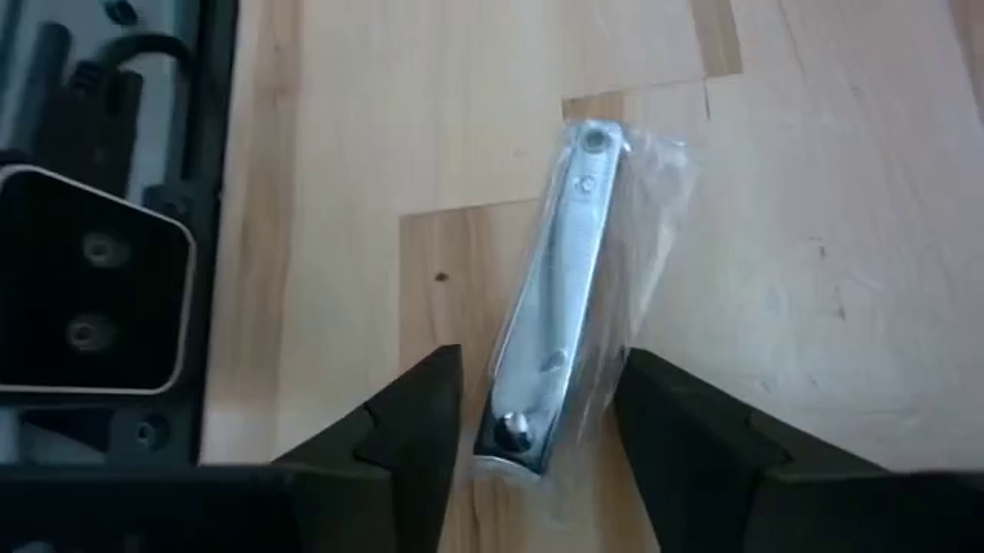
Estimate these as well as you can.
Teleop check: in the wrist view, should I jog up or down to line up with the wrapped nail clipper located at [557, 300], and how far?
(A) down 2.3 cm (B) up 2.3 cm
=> B
